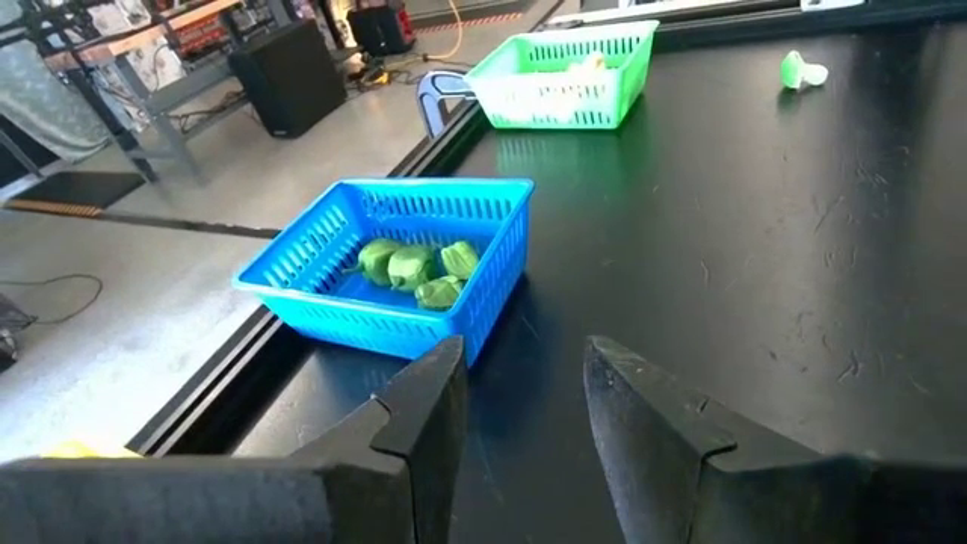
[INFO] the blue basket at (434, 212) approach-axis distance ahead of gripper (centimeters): 22.4
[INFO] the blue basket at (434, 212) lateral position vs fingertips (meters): left: 0.046
